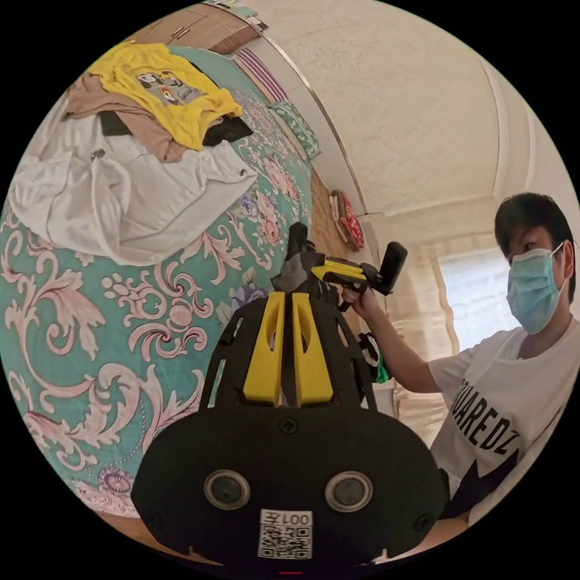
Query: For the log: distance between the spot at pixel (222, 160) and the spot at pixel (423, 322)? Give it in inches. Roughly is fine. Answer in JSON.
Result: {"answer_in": 71}
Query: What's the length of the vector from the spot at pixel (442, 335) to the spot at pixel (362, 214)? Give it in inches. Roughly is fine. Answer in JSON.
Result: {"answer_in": 69}
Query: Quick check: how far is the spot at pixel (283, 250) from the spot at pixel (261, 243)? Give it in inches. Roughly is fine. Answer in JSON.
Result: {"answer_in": 4}
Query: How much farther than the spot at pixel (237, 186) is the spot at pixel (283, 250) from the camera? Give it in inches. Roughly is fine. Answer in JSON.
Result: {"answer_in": 6}
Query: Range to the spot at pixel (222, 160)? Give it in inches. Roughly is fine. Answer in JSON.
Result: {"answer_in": 12}
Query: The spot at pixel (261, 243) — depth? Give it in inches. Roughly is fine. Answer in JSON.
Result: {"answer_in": 16}
